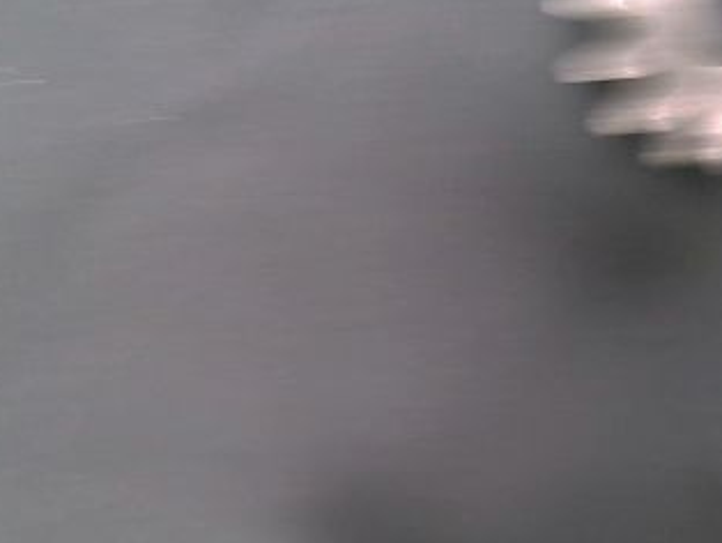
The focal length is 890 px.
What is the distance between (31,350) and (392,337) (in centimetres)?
6.6

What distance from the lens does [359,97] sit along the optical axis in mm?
140

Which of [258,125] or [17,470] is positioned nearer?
[258,125]

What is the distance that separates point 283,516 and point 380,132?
0.250ft

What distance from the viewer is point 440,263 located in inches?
5.77

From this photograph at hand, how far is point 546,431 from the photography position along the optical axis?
153 mm

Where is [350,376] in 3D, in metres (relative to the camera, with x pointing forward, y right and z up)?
(0.156, -0.002, -0.019)

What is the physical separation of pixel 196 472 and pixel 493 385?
60mm

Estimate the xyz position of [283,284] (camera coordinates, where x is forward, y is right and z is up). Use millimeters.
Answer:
(151, -13, -2)

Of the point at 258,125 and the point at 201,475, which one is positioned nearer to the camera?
the point at 258,125

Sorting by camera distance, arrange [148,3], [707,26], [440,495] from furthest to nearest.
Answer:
1. [440,495]
2. [148,3]
3. [707,26]

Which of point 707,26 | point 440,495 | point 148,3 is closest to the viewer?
point 707,26

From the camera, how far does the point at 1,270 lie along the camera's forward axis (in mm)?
157

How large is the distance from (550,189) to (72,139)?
0.077 m

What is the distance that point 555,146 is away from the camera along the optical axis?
0.138 metres

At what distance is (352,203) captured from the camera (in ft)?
0.477

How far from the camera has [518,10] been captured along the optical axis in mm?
133

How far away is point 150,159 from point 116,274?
0.84 inches

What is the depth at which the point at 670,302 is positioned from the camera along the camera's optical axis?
143 mm

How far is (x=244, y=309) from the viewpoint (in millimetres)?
154

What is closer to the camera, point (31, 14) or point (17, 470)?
point (31, 14)

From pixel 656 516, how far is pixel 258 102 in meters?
0.100

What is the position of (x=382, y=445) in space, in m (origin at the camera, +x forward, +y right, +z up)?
(0.160, 0.004, -0.032)
